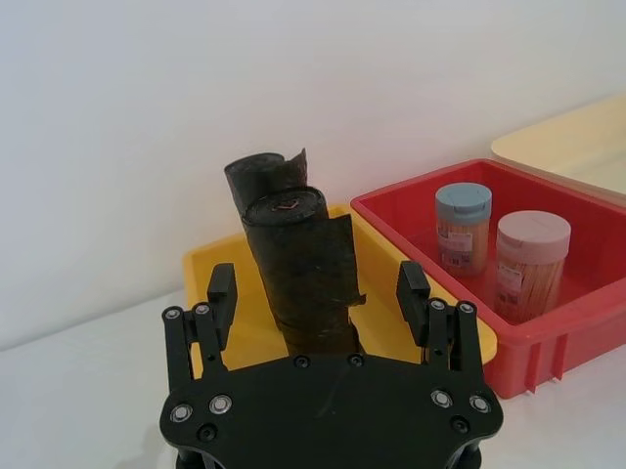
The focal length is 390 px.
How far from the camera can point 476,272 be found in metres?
0.393

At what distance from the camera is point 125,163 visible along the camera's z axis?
0.364m

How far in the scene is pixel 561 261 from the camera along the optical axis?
11.55 inches

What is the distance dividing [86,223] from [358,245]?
0.275 meters

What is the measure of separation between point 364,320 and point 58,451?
26.5 centimetres

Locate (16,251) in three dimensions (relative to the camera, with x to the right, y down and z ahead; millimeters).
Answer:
(-287, 15, 369)

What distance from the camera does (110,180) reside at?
1.201 ft

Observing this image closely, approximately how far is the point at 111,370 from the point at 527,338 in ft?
1.144

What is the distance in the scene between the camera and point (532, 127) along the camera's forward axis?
0.531 m

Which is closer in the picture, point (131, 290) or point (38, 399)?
point (38, 399)

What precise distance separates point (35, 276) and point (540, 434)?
1.511 feet

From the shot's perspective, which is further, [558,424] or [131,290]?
[131,290]

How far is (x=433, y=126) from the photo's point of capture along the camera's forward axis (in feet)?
1.633

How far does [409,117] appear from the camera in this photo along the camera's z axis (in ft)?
1.564

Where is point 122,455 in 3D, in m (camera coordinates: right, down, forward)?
(-0.137, 0.159, 0.276)

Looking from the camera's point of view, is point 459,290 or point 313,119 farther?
point 313,119

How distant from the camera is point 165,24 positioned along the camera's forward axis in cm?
33.2

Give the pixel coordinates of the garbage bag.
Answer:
(300, 278)
